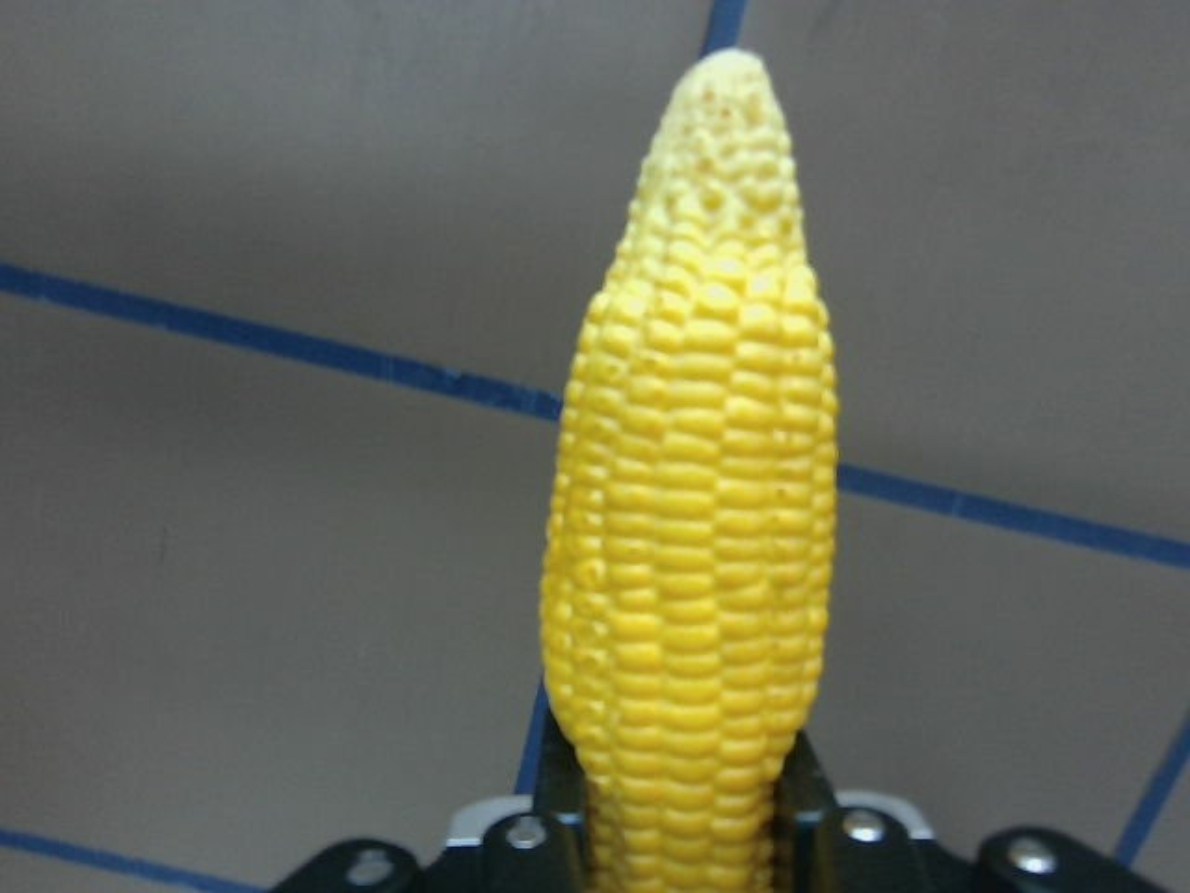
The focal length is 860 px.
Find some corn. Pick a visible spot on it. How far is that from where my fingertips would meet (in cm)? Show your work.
Where the fingertips would meet: at (666, 758), depth: about 16.0 cm
Corn: at (692, 510), depth: about 12.2 cm
Forward = object depth - fingertip depth = 12.2 - 16.0 = -3.8 cm
Right of the fingertips: about 0.1 cm
Down from the fingertips: about -4.9 cm
Straight-line distance = sqrt(forward^2 + right^2 + down^2) = sqrt((-3.8)^2 + 0.1^2 + (-4.9)^2) = 6.2 cm
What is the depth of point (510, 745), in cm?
34.2
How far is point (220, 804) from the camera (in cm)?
36.3
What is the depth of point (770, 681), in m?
0.13
